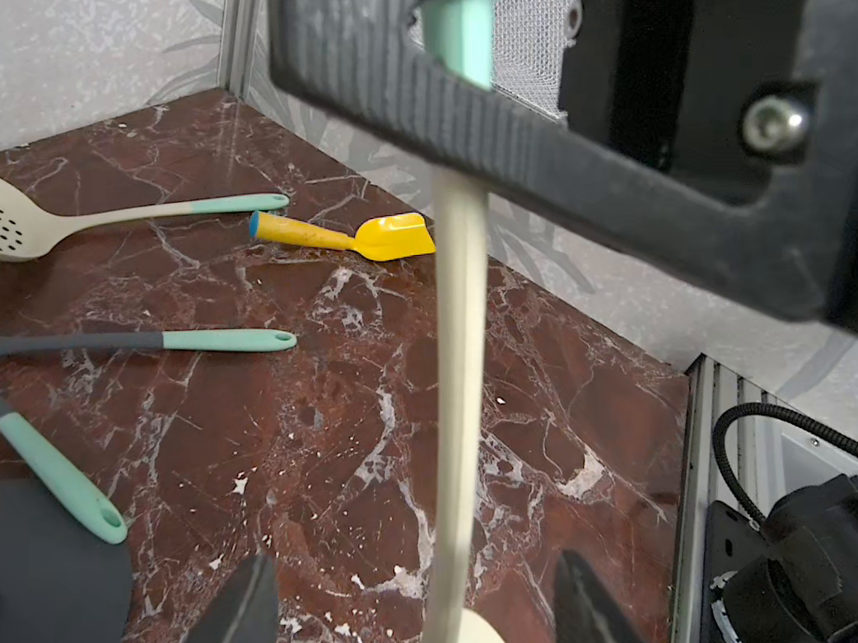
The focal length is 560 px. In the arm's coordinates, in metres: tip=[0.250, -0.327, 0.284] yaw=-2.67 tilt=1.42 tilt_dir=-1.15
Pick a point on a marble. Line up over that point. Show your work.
Marble: pixel (244, 451)
Going straight down, the gripper lands: below the image
Error right in the image ≈ -0.047 m
Error up in the image ≈ 0.205 m
Image right, in the arm's axes = (cos(yaw), sin(yaw)) = (cos(-2.67), sin(-2.67)) = (-0.891, -0.454)
Image up, in the arm's axes = (-sin(yaw), cos(yaw)) = (0.454, -0.891)
Move = error right × image right + error up × image up = -0.047 × (-0.891, -0.454) + 0.205 × (0.454, -0.891) = (0.135, -0.161) m
New position = tip + move = (0.250, -0.327) + (0.135, -0.161) = (0.385, -0.488) m
Length of the move = √(0.135² + (-0.161)²) = 0.210 m
Lined up before the move (within 0.02 m)? 0.210 ≥ 0.02, so no
